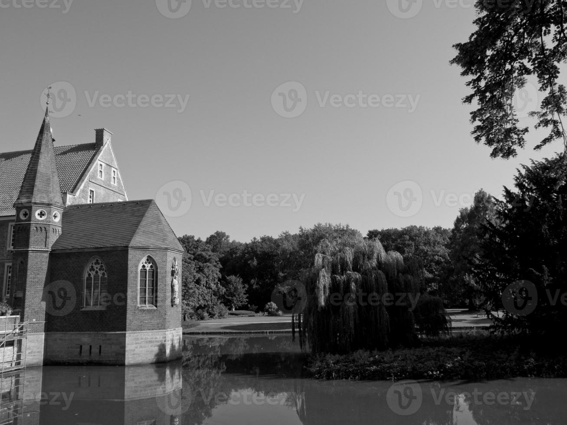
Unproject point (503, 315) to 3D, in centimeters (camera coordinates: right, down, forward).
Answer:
(969, 452, 1903)

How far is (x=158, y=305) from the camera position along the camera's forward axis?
22.0m

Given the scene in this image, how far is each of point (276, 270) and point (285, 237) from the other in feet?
29.5

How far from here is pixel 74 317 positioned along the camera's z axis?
21844 mm

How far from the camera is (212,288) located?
48.3 m

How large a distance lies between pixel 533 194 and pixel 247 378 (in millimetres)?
15083

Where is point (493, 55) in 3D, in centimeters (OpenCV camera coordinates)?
(501, -375, 1030)

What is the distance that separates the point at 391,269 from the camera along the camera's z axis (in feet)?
64.5

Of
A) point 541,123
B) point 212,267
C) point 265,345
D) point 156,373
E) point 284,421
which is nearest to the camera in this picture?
point 541,123

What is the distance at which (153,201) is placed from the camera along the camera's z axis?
23953 mm

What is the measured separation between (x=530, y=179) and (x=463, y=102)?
36.7 feet

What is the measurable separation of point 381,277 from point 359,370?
4.15 meters

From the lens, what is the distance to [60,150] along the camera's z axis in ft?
104

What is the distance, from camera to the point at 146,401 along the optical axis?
14367 mm

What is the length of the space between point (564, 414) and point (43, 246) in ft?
75.4

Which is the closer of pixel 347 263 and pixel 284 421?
pixel 284 421

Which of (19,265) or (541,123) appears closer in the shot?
(541,123)

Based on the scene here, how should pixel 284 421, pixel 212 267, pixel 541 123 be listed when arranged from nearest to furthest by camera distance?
1. pixel 541 123
2. pixel 284 421
3. pixel 212 267

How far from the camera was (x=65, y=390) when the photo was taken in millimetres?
16234

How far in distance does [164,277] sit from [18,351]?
24.7 ft

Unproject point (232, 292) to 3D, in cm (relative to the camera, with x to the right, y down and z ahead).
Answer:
(-663, 1045, 5638)

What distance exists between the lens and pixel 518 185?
66.0ft
